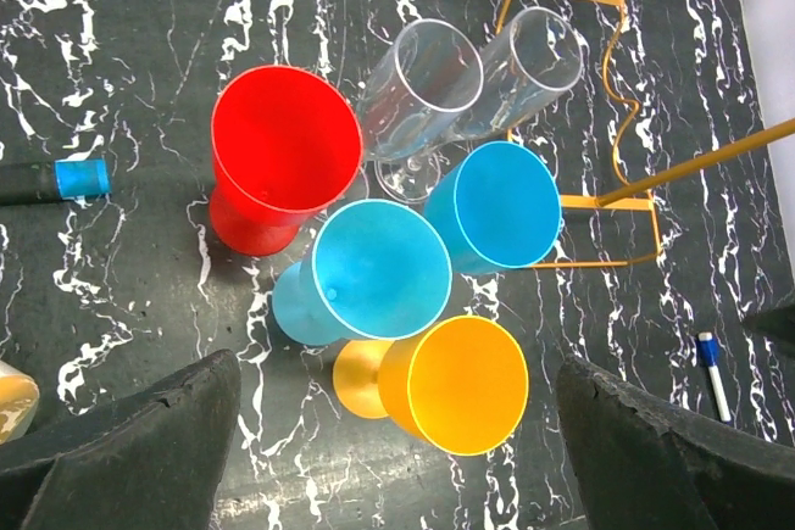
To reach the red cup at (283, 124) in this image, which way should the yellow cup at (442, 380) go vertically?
Up
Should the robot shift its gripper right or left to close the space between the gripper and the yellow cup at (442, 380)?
Right
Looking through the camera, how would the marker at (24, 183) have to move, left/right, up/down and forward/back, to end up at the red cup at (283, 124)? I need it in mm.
191 mm to the right, 29 mm up, 33 mm back
